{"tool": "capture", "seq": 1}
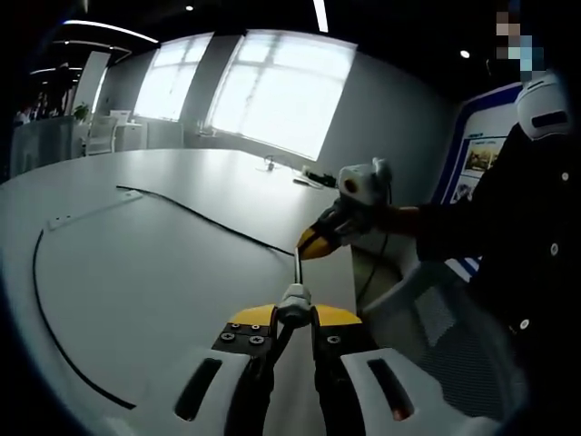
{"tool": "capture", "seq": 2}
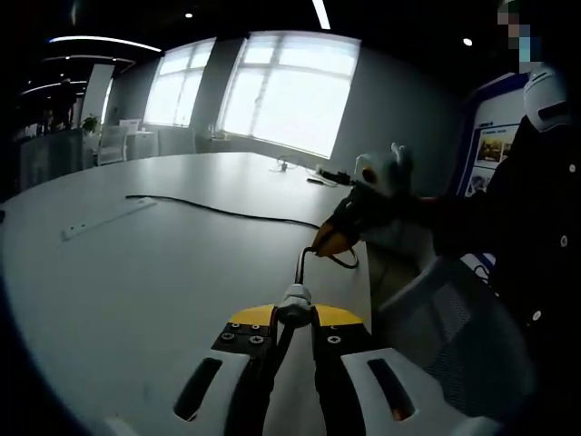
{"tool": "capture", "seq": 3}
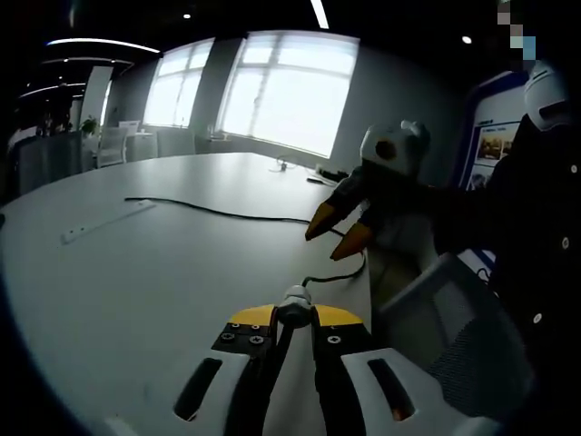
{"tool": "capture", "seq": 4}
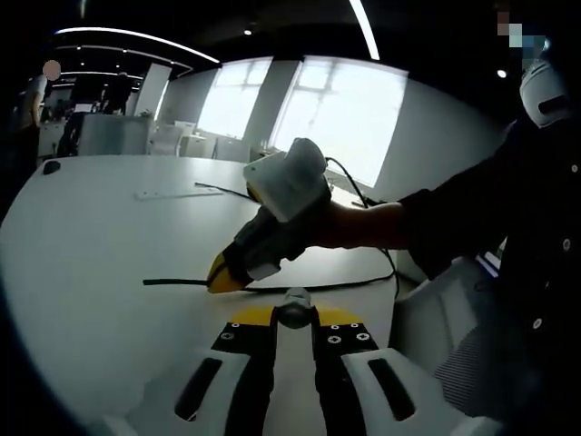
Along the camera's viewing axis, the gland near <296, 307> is 0.11 metres out.
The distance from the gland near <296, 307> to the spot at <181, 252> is 0.24 metres.
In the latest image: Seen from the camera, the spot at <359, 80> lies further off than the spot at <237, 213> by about 1.71 metres.
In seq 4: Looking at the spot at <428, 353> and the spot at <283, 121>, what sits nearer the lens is the spot at <428, 353>.
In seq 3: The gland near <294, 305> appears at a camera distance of 0.11 metres.
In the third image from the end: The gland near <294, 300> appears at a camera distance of 0.11 metres.
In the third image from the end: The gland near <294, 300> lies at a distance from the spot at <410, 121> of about 2.54 metres.
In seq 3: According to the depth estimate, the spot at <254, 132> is 2.61 metres from the camera.
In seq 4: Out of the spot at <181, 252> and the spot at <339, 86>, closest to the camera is the spot at <181, 252>.
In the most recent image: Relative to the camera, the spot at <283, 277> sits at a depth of 0.32 metres.
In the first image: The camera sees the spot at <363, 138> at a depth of 2.11 metres.
